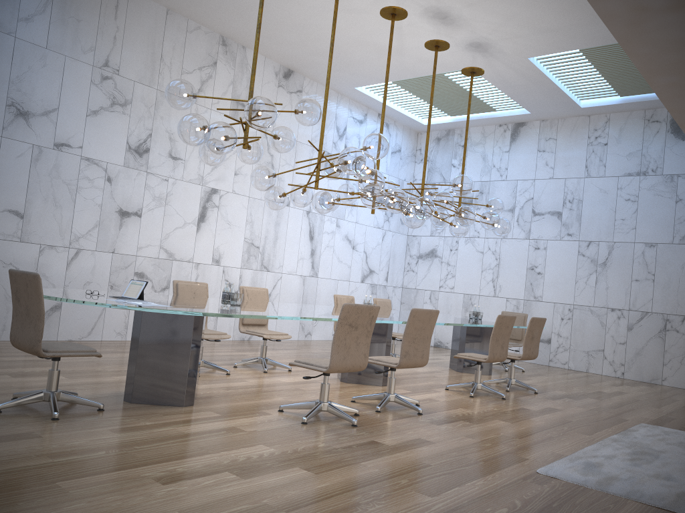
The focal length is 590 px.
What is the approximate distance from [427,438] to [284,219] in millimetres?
6880

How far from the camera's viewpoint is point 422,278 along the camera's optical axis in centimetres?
1374

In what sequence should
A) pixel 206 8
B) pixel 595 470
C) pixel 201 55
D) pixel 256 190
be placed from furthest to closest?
1. pixel 256 190
2. pixel 201 55
3. pixel 206 8
4. pixel 595 470

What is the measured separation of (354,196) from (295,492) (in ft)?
16.4

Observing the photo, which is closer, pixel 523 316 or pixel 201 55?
pixel 201 55

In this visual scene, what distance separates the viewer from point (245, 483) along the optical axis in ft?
10.6

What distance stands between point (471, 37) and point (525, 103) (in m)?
3.11

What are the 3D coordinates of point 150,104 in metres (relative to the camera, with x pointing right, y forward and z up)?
(-2.84, 8.76, 2.25)

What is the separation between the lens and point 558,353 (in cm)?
1159

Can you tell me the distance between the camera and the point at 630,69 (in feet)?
31.4

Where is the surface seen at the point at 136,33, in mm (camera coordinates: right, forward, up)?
(-2962, 8541, 3212)

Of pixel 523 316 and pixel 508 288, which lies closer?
pixel 523 316

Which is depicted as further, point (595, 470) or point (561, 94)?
point (561, 94)

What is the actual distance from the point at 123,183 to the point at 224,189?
182 cm

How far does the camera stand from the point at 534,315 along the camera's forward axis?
12.0m

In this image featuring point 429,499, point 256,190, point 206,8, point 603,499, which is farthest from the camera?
point 256,190

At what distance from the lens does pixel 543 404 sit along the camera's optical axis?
694 centimetres

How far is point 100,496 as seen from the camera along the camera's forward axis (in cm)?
283

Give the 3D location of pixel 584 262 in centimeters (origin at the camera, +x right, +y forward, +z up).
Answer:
(468, 1145, -11)

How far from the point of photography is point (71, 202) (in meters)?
7.95

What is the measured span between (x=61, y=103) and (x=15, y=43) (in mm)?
856

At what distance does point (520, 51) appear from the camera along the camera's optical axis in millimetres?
9084

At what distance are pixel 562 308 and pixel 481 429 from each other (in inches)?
281
